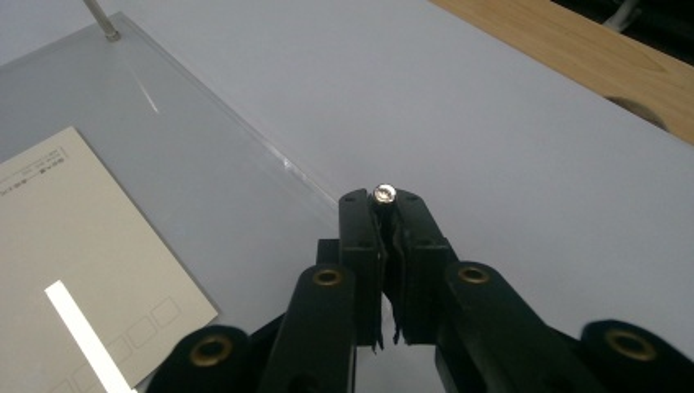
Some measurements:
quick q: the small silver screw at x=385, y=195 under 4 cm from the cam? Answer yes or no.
No
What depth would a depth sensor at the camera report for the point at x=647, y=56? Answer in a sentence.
Its depth is about 25.0 cm.
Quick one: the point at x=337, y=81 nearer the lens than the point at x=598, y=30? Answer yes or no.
Yes
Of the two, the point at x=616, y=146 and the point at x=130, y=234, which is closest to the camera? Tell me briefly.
Looks like the point at x=130, y=234.
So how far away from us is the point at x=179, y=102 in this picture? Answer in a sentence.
Its depth is about 19.5 cm.
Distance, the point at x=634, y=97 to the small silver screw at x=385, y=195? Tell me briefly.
About 22.4 cm, straight-line.
